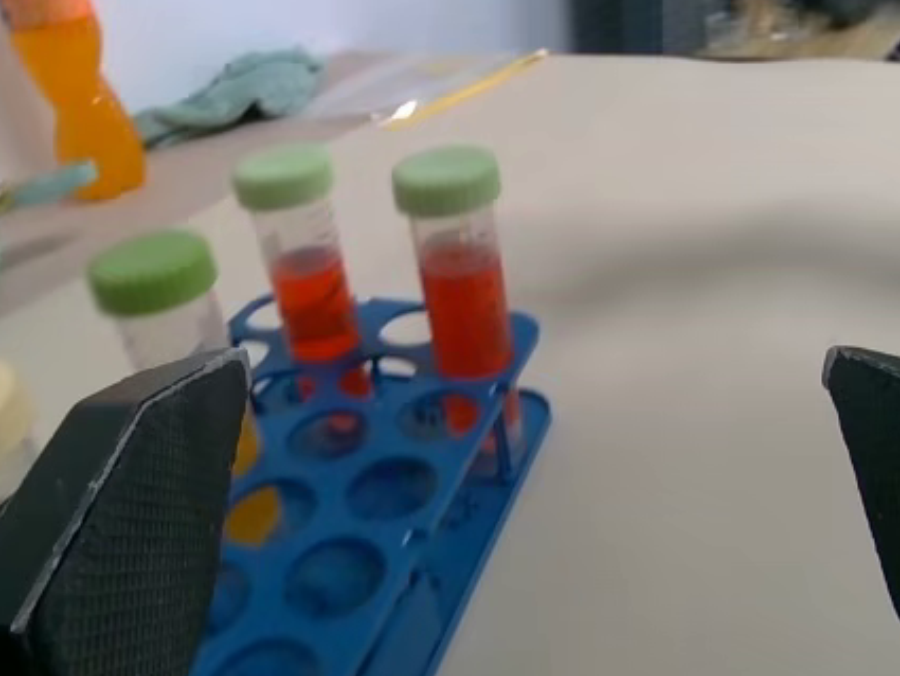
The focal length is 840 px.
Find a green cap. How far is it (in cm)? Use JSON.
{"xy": [151, 274], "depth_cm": 21.5}
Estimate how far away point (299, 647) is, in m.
0.197
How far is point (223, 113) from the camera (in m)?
0.796
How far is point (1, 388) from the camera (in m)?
0.182
